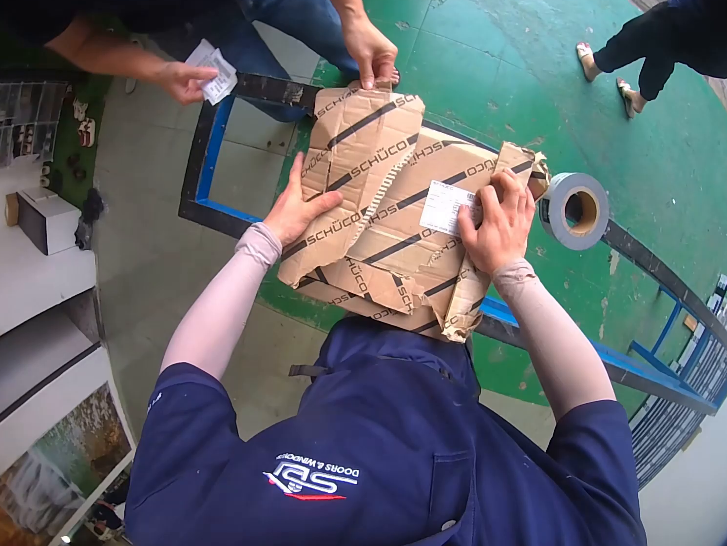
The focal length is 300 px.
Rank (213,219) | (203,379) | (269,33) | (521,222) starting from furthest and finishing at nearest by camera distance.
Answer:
1. (269,33)
2. (213,219)
3. (521,222)
4. (203,379)

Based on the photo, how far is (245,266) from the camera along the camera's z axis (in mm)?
384

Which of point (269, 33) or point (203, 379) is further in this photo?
point (269, 33)

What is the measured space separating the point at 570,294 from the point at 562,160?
0.670 metres

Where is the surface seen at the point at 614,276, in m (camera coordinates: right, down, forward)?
(1.358, 0.028, 1.186)

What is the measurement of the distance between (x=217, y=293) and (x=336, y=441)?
0.818ft

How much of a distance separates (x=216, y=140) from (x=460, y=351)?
0.672m

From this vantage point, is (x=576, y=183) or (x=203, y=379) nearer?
(x=203, y=379)

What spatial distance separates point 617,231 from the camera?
18.30 inches

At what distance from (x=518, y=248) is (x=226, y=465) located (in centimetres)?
45.2

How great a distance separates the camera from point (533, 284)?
37.1cm

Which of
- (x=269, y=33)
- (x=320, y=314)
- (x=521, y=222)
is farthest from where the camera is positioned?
(x=320, y=314)

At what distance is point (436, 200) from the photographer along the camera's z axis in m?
0.448

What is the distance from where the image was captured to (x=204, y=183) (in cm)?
59.6

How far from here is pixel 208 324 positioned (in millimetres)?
339

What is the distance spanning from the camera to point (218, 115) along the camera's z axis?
0.527 metres

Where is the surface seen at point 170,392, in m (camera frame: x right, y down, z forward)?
(-0.203, 0.128, 0.250)

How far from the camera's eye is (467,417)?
0.259 metres

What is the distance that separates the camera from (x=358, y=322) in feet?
1.962

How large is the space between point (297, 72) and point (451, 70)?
700 millimetres

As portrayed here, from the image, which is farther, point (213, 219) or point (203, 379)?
point (213, 219)

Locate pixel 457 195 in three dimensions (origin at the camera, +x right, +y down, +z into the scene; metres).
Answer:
(0.147, -0.121, 0.440)

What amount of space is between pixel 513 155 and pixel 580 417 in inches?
14.83
